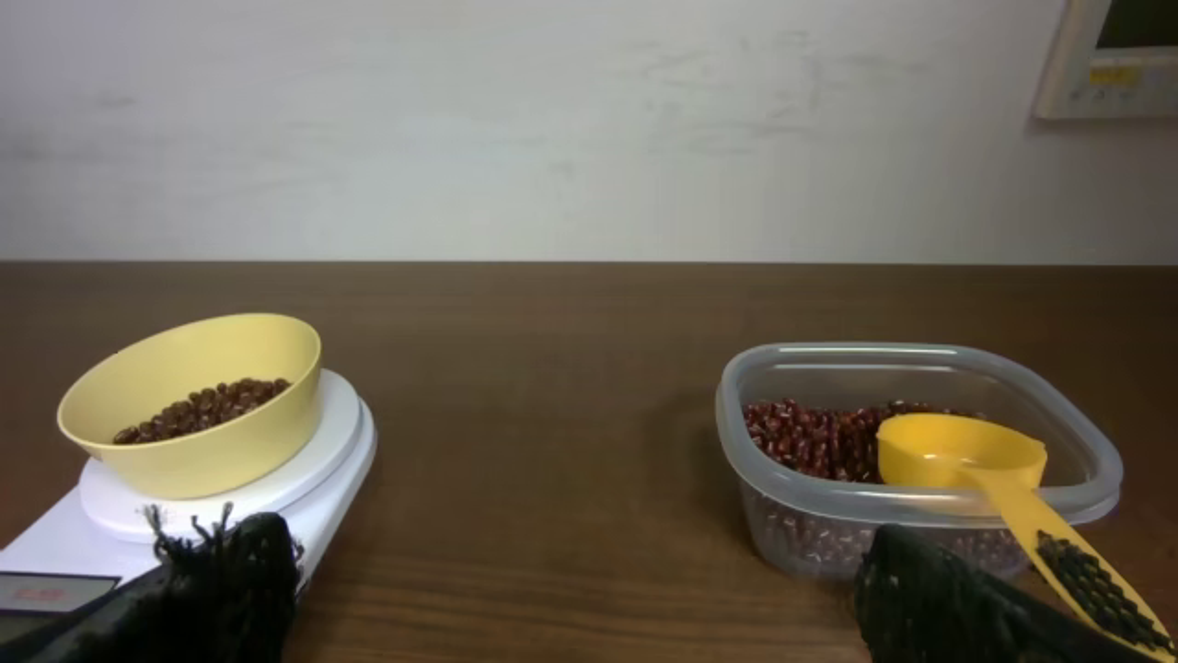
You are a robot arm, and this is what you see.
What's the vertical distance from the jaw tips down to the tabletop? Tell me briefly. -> I'd estimate 17.2 cm.
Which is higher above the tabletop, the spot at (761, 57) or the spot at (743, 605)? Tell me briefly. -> The spot at (761, 57) is higher.
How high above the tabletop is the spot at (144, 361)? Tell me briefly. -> Its height is 7.7 cm.
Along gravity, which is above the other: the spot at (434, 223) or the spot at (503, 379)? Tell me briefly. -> The spot at (434, 223) is higher.
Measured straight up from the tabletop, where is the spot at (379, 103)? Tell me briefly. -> It's 16.2 cm up.
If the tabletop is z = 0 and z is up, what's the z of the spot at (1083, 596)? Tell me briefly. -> Its height is 9.3 cm.
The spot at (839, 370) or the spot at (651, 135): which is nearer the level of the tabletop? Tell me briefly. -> The spot at (839, 370) is lower.
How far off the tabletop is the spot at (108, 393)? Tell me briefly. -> It's 7.2 cm up.
